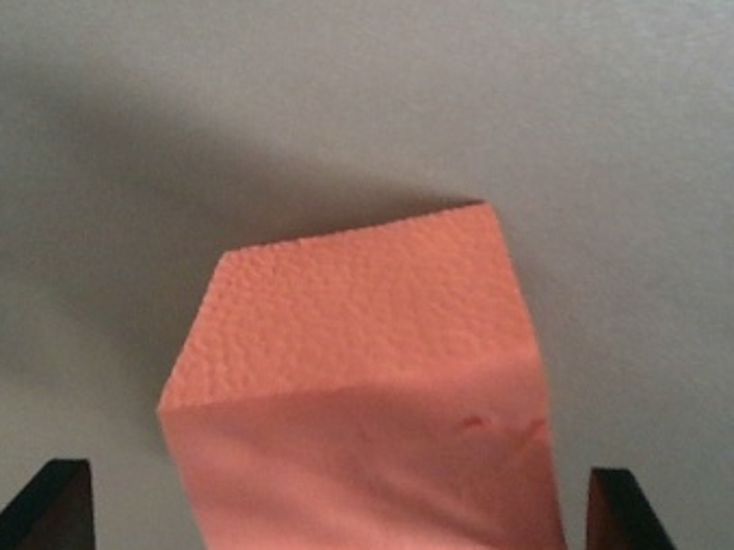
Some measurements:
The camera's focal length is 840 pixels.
Please state the horizontal and vertical adjustment that aligns the gripper's axis with the block at (356, 425). Answer: 0.5 cm right and 3.1 cm up.
